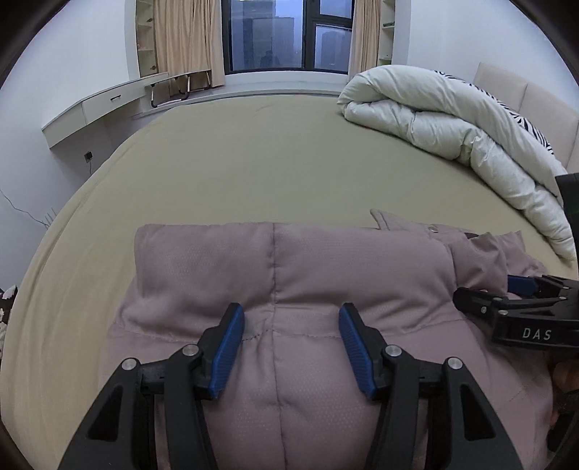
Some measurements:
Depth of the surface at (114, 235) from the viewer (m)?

Approx. 0.260m.

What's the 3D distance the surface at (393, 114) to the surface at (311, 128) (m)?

Approx. 0.275m.

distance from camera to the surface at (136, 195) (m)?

Approx. 0.333m.

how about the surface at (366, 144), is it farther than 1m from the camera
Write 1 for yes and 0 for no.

0

